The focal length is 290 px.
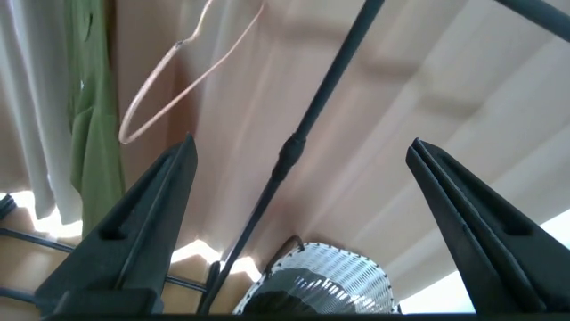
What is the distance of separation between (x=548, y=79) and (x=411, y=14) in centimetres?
28.4

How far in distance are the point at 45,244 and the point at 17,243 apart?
71mm

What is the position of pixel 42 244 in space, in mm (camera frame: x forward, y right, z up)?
(891, -756, -261)

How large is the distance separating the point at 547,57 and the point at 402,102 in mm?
230

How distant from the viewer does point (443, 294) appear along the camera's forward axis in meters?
1.00

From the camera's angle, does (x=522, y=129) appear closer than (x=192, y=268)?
Yes

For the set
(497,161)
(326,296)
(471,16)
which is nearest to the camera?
(471,16)

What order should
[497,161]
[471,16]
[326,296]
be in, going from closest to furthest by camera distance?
[471,16] < [497,161] < [326,296]

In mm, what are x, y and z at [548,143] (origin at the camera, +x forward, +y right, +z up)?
(589, 545, 37)

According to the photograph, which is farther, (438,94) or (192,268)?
(192,268)

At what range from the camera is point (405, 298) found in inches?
45.98

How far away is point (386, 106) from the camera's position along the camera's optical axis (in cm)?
55.6

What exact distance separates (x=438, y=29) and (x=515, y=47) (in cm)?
13.4

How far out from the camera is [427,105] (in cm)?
55.1

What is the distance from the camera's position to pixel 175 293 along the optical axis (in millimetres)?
943

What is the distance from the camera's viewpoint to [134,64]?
0.61 meters

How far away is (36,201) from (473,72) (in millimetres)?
1144

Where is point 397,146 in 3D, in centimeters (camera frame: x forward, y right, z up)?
(62.5, 24.6, 3.1)

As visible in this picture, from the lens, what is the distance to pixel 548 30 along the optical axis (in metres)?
0.44

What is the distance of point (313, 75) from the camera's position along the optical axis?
512mm

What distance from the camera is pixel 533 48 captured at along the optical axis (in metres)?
0.46

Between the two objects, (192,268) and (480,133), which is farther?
(192,268)

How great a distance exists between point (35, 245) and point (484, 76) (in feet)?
4.12
